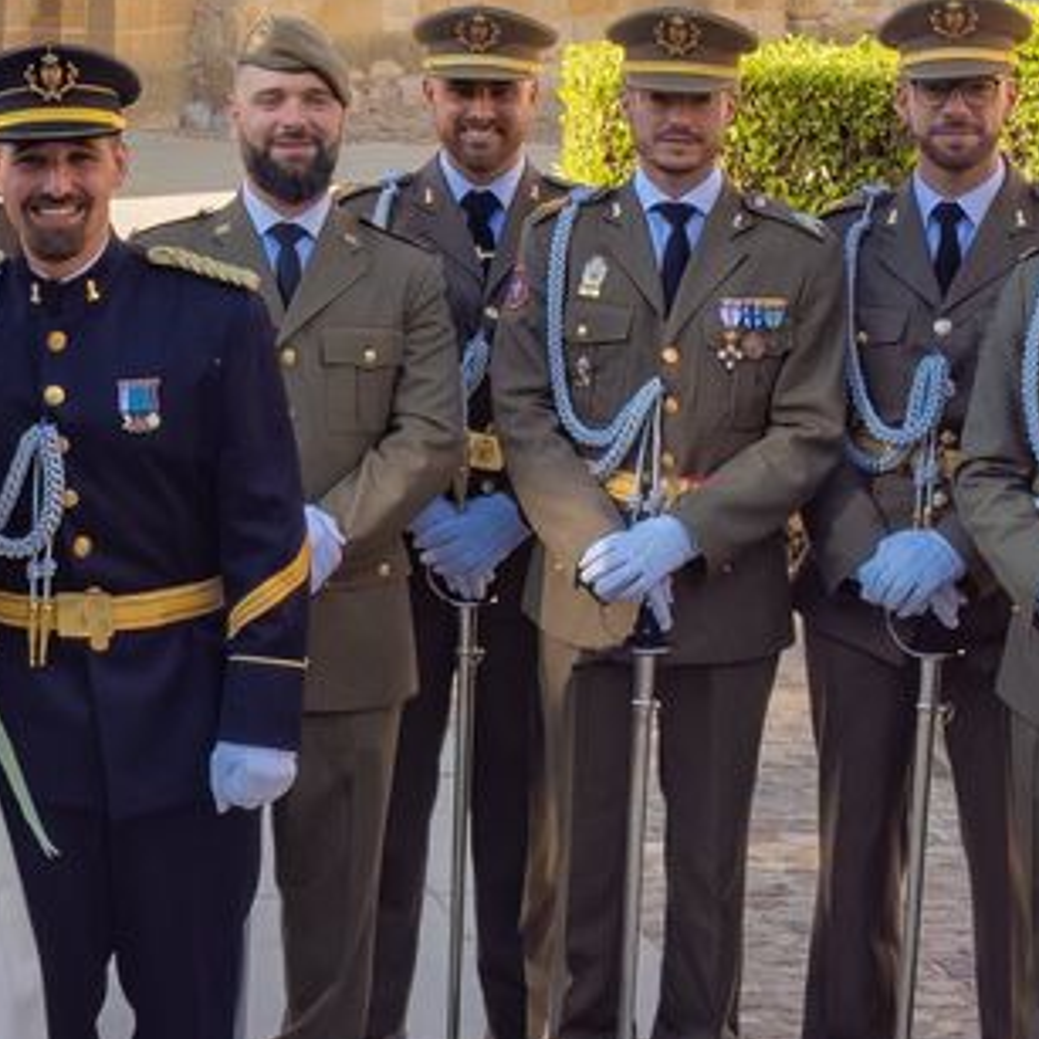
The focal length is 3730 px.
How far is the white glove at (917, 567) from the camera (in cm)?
653.9
